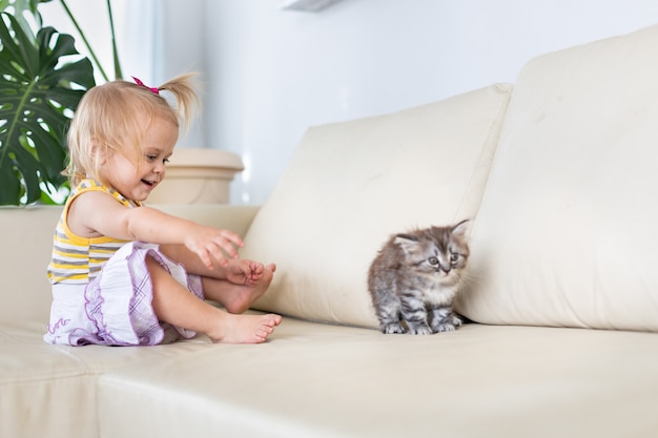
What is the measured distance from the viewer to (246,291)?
1.78 metres

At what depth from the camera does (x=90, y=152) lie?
1661mm

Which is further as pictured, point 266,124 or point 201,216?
point 266,124

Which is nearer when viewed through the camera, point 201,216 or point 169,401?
point 169,401

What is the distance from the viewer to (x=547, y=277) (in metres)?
1.30

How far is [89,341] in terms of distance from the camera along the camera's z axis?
1540 mm

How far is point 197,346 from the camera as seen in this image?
141 cm

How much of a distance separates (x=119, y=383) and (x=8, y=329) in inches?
28.5

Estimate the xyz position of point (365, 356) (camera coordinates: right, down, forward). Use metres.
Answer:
(0.05, 0.20, 1.10)

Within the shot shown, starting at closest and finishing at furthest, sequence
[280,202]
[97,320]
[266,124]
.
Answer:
[97,320], [280,202], [266,124]

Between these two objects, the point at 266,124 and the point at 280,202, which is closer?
the point at 280,202

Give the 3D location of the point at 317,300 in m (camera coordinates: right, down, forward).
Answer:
(-0.02, 0.18, 1.72)

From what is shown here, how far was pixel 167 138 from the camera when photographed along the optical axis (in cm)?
170

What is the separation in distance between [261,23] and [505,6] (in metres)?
1.40

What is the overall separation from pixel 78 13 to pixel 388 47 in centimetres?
161

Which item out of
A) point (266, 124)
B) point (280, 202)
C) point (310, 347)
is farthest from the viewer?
point (266, 124)

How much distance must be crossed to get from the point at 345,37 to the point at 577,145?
1530mm

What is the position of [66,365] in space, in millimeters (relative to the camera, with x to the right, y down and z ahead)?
(-431, 240, 1261)

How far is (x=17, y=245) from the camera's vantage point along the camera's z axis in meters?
2.00

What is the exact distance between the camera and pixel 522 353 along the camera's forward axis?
1.05 m

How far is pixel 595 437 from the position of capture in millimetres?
681

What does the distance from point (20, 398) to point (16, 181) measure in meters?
1.04

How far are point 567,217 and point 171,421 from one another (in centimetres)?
72
